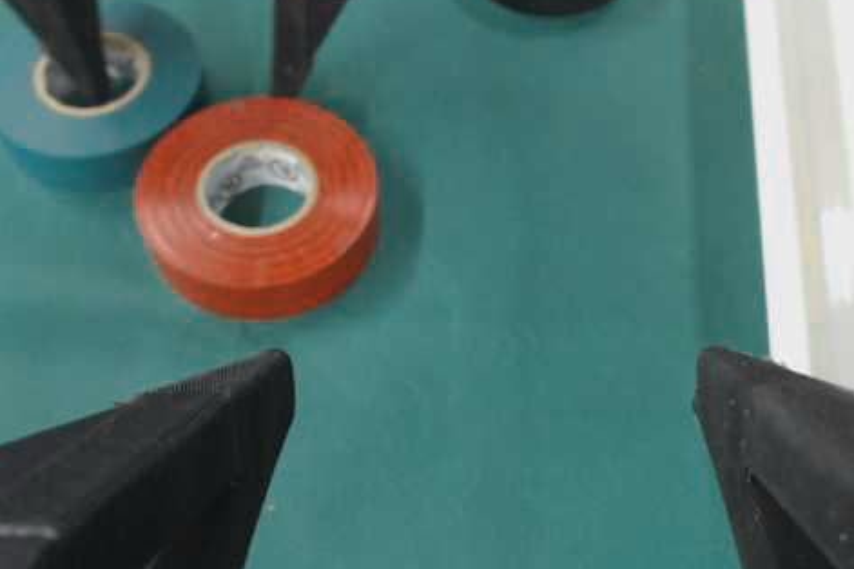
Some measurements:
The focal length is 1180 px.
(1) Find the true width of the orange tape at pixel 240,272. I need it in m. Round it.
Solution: 0.07 m
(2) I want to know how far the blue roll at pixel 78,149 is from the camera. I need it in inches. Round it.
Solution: 14 in
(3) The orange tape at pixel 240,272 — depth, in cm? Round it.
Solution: 34 cm
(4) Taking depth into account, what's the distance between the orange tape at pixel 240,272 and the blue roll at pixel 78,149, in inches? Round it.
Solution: 3 in
